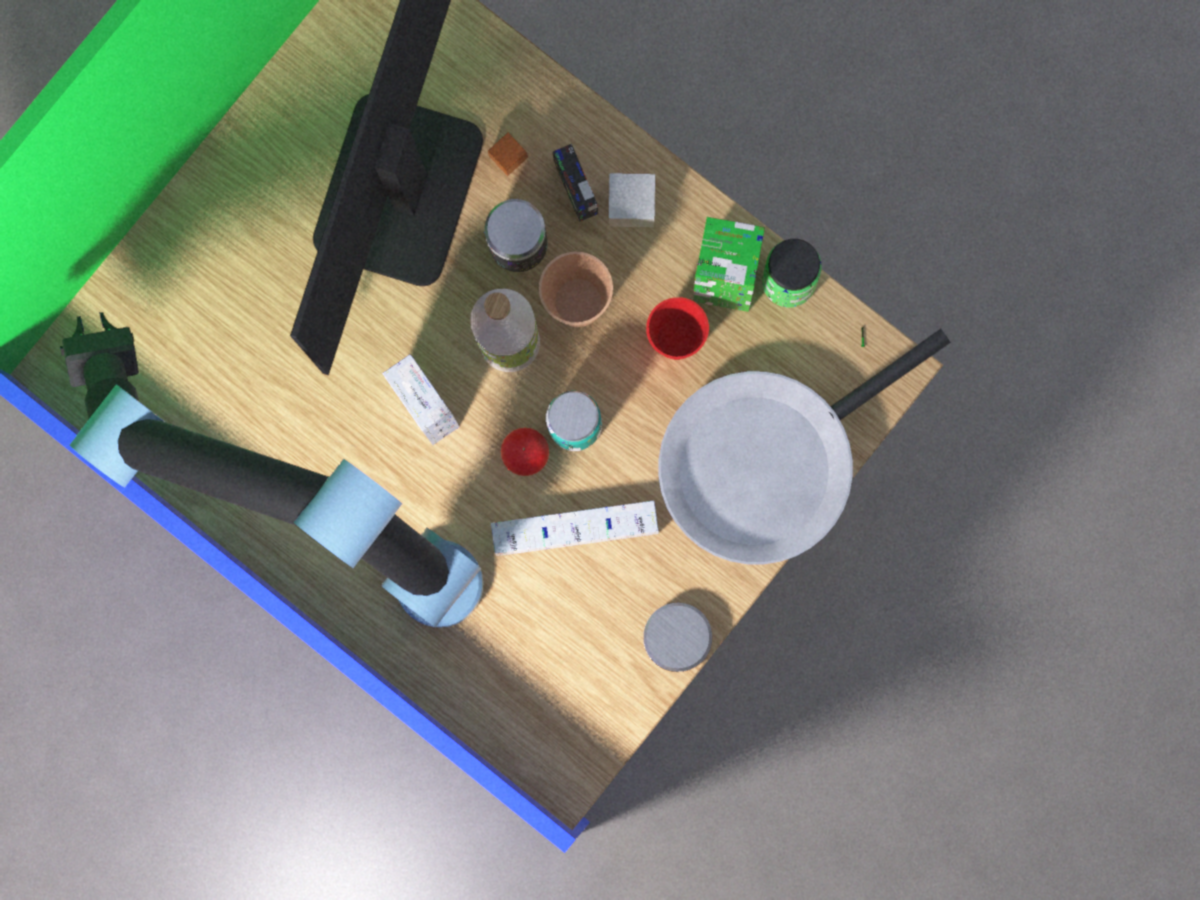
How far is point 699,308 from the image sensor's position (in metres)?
3.503

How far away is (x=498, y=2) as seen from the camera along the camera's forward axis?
170.46 inches

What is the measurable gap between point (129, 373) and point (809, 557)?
47.80 inches

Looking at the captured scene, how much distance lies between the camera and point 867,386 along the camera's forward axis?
11.571ft

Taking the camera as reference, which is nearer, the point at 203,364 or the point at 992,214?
the point at 203,364

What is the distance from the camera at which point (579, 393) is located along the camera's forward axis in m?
3.484

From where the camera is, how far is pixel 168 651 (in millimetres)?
4236

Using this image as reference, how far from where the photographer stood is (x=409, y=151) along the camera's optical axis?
3.395 m

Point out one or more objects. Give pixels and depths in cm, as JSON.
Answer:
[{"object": "box", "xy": [728, 264], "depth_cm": 340.1}, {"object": "can", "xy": [677, 637], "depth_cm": 351.7}]

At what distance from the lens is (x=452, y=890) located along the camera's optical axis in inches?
165.02

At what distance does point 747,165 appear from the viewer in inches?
169.16

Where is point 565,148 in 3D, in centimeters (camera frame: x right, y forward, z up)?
(-4.3, 354.9, 37.5)

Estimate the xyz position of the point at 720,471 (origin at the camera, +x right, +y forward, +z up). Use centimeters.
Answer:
(15.1, 356.9, -2.7)

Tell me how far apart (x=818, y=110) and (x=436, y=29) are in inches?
38.15

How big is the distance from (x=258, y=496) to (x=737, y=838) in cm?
129.3

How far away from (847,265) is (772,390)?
0.759 metres

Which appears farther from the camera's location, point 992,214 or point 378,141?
point 992,214
